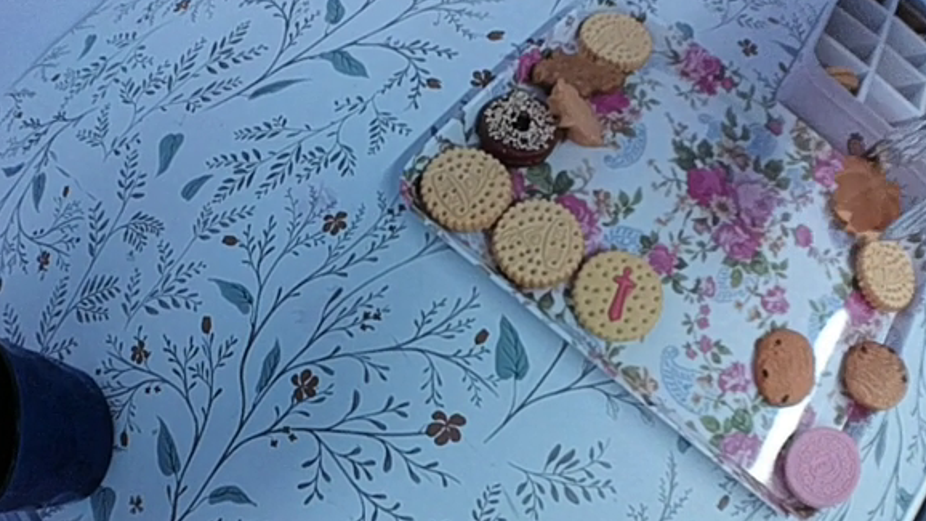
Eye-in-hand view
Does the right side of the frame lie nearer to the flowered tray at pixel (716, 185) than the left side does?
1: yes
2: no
1
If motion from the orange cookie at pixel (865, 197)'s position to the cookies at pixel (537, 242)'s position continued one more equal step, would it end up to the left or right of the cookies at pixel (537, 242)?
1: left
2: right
1
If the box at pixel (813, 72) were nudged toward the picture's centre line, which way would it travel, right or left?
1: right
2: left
2
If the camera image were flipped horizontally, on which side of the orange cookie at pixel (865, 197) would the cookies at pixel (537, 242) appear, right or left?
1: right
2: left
1
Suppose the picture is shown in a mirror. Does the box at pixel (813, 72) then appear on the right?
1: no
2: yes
1
